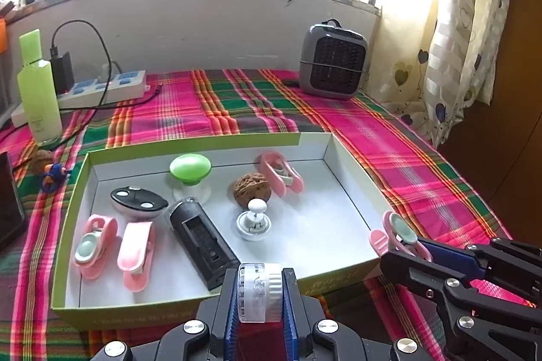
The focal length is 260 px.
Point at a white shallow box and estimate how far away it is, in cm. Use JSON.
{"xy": [318, 236], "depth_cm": 20.4}
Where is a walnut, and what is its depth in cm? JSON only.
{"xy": [253, 185], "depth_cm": 19.9}
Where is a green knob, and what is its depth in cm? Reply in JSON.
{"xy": [187, 168], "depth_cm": 19.3}
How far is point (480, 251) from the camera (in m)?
0.111
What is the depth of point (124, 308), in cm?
11.1
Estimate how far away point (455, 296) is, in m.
0.086
